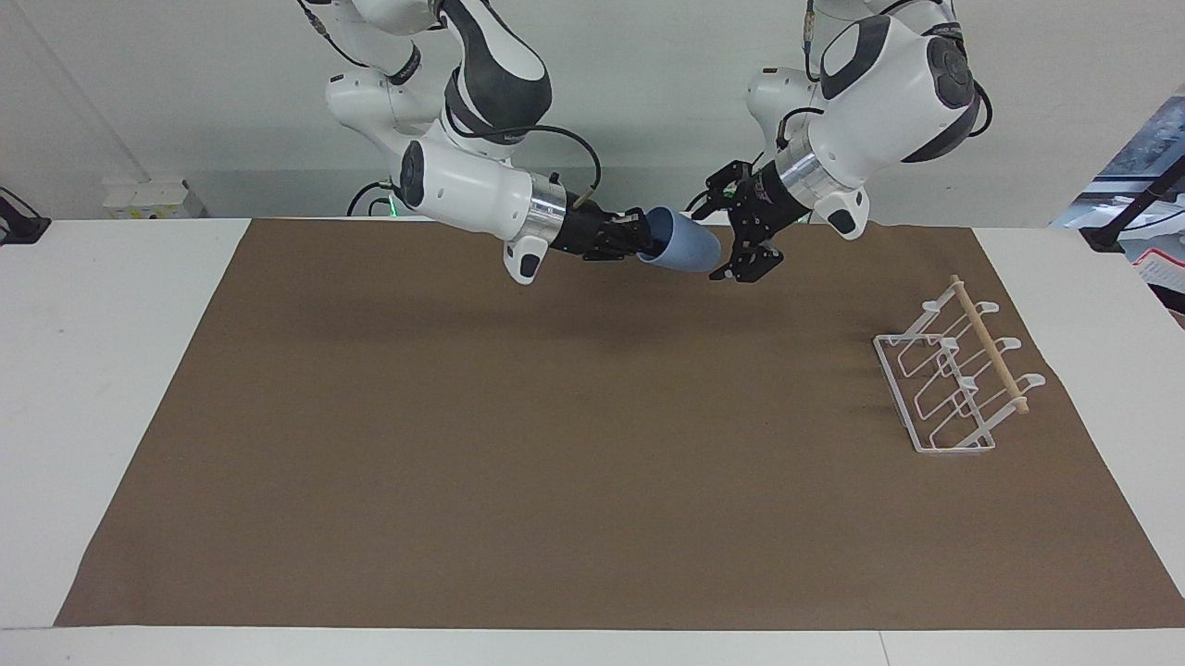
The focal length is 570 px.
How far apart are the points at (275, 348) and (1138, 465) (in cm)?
149.8
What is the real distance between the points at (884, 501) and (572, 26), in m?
1.349
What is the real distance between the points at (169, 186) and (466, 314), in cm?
144.0
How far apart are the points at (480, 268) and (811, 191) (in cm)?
72.3
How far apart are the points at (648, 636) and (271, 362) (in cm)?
78.4
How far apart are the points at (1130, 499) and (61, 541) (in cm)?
164.2
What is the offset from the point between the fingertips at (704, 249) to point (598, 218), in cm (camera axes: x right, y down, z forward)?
-14.5, -2.8, -6.6
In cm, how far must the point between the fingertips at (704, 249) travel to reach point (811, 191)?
19.1
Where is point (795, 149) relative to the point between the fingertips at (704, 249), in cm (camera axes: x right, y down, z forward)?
6.3, -8.0, -17.4
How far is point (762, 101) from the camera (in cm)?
113.7
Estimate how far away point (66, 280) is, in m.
1.114
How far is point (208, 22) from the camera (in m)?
1.474
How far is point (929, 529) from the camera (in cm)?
86.8
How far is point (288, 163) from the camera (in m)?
1.840
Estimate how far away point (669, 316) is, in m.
1.099
